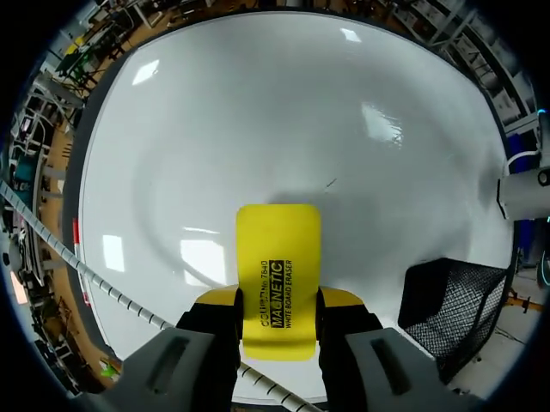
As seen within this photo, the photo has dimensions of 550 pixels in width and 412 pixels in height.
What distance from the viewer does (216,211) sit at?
0.14 meters

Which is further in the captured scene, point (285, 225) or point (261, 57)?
point (261, 57)

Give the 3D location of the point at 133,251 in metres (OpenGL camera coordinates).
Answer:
(-0.153, -0.044, -0.141)

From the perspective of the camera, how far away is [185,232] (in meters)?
0.14

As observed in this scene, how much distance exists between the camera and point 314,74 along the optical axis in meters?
0.15

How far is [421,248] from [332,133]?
0.475 ft

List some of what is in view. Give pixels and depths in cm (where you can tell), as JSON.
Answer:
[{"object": "eraser", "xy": [277, 275], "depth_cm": 9.0}, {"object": "mesh holder", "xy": [447, 313]}]

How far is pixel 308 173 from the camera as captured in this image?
14.4 cm

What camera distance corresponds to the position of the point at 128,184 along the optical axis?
0.14 meters

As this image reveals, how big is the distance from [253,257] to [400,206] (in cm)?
13.8

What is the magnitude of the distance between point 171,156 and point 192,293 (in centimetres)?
13.0

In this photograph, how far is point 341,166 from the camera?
14.5cm

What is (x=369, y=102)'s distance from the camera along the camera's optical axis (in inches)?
5.86

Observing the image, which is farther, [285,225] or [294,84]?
[294,84]

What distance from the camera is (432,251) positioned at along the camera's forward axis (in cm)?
13.9

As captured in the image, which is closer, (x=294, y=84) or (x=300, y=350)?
(x=300, y=350)

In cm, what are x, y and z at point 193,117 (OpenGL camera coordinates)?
(-8.5, 9.2, -14.9)

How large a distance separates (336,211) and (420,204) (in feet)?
0.32
